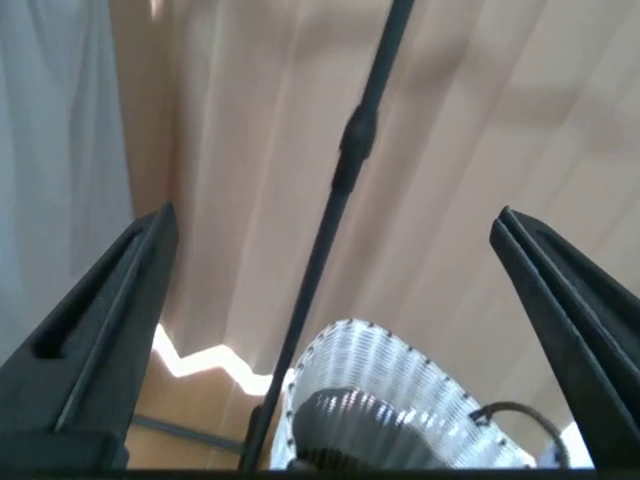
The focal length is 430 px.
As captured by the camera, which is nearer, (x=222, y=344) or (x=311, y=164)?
(x=311, y=164)

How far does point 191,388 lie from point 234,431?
13.8cm

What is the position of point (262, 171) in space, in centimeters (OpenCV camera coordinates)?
(-10.2, -12.1, 76.6)

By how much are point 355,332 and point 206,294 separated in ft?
1.346

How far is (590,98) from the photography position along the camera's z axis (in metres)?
0.687

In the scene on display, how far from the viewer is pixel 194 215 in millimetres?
824

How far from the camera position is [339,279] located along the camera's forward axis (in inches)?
35.51

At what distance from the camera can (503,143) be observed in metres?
0.736

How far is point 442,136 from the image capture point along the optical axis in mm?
729

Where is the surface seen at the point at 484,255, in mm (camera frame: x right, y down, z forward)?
(322, 30, 855)

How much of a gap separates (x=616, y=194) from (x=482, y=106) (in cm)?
27.4

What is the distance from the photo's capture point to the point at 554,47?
0.645 metres

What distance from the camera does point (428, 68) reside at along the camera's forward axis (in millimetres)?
662

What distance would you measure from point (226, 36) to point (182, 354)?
732mm

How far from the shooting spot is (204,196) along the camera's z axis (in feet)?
2.621

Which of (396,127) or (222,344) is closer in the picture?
(396,127)

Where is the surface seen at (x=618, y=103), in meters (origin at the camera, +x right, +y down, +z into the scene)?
(0.464, -0.213, 0.682)

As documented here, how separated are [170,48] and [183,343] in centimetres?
67.7

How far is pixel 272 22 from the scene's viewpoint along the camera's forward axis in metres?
0.619

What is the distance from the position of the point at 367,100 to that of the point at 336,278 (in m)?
0.519
